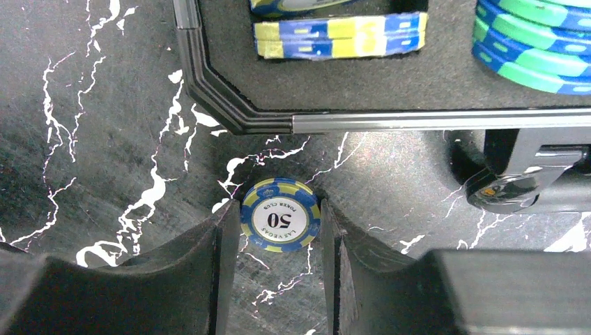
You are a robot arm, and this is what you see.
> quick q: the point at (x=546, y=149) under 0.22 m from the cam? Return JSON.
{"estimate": true}
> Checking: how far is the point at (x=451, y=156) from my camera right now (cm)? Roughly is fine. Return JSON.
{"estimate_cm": 14}
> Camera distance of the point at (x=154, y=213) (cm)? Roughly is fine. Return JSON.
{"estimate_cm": 15}
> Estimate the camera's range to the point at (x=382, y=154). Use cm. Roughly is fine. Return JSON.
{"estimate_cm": 14}
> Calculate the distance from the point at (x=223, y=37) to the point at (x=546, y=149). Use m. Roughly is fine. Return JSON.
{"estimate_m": 0.10}
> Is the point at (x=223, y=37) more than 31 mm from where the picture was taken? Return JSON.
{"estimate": true}
